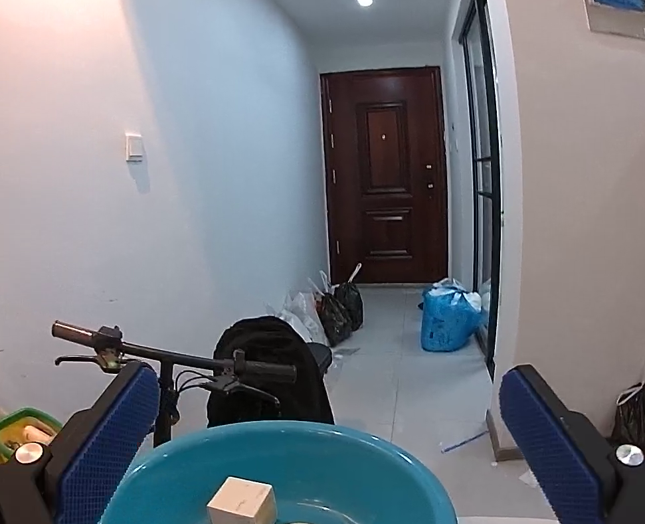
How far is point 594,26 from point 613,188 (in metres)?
0.568

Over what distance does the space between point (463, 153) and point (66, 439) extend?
10.498 feet

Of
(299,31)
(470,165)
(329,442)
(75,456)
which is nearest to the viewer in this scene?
(75,456)

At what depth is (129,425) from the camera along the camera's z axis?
0.310ft

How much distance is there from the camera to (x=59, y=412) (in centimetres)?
85.3

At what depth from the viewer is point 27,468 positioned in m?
0.062

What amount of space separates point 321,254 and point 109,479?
12.004 feet

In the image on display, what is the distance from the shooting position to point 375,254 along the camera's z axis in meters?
3.983

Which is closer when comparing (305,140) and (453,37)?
(453,37)

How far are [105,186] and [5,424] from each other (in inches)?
32.38

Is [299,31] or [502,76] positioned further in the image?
[299,31]

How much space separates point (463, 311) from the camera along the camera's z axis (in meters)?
2.408

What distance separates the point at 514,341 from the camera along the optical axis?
1.315 meters

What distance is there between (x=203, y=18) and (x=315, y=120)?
2.127 m

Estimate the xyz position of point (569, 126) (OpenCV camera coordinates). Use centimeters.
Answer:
(80.6, -43.6, 110.4)

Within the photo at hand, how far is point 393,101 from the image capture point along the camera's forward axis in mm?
3635

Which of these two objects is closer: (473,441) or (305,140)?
(473,441)

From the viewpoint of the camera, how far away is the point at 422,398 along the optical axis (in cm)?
196.2

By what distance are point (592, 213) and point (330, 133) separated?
3.016 m

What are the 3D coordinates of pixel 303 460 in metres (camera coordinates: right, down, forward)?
(-0.023, 0.236, 0.445)

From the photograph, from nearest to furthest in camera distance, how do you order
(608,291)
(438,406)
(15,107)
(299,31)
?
(15,107), (608,291), (438,406), (299,31)

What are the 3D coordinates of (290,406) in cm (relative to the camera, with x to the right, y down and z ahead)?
(-8.7, 39.2, 106.3)

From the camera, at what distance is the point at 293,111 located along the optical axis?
2901mm
